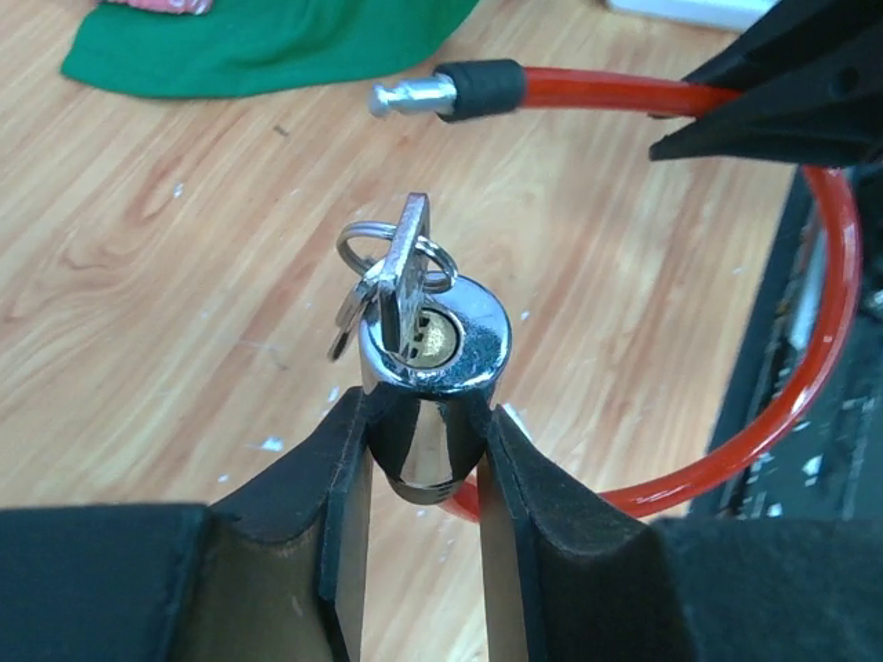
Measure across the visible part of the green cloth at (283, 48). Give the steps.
Real span ≈ 22.6 cm
Edge pixels: (72, 48), (438, 48)
Span in pixels = 438 - 72 = 366 px
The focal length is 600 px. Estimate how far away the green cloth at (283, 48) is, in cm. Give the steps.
Depth = focal length × real span / span in pixels = 600 × 22.6 / 366 = 37.0 cm
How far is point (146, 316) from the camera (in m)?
0.319
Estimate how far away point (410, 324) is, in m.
0.090
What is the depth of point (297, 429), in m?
0.316
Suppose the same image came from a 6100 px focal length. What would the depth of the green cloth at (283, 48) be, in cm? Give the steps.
Depth = focal length × real span / span in pixels = 6100 × 22.6 / 366 = 376.7 cm
